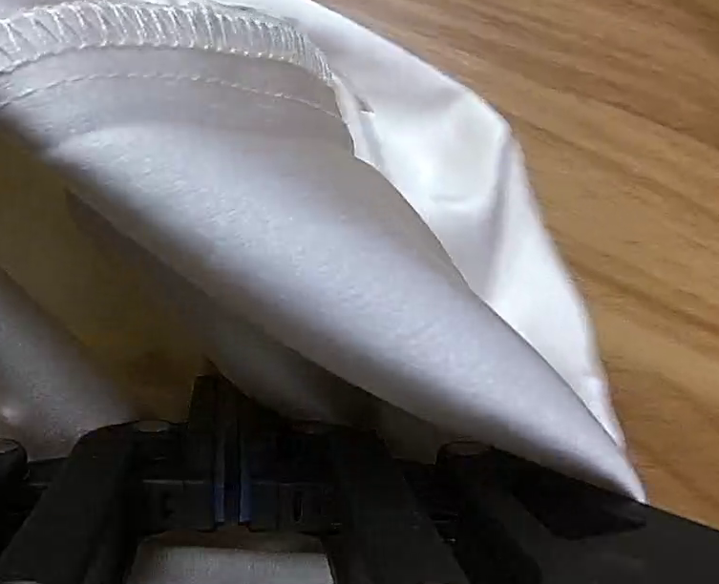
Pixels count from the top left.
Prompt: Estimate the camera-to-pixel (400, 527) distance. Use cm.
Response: 6.9 centimeters

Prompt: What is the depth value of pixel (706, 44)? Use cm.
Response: 26.8 centimeters

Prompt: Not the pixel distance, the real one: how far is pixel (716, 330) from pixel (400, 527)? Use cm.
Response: 20.4 centimeters

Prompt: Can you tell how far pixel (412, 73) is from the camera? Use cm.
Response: 23.8 centimeters

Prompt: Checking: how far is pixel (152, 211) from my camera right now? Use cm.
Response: 6.5 centimeters

